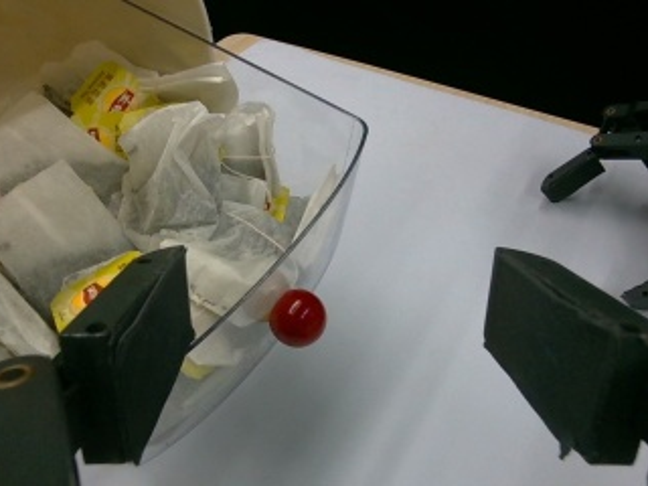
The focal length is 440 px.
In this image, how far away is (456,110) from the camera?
0.42m

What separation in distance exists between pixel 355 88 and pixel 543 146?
0.19 meters

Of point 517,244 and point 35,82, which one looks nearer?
point 35,82

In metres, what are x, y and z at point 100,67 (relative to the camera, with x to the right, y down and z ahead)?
(-0.095, -0.074, 0.181)

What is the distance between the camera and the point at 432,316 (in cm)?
27.8

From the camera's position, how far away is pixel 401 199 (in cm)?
34.5

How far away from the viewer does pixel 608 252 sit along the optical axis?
0.31 m

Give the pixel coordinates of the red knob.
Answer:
[296, 316]

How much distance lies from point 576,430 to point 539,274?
2.7 cm

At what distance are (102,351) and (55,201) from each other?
0.10 meters

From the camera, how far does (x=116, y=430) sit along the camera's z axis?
6.6 centimetres

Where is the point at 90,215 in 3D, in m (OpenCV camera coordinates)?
(-0.082, -0.010, 0.150)

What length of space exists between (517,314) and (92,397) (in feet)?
0.25

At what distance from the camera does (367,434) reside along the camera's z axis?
0.757 ft

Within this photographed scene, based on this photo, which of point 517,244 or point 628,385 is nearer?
point 628,385

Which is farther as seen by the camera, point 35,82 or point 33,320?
point 35,82

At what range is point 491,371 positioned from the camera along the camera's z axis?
0.25 m

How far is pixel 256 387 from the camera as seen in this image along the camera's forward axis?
0.810ft
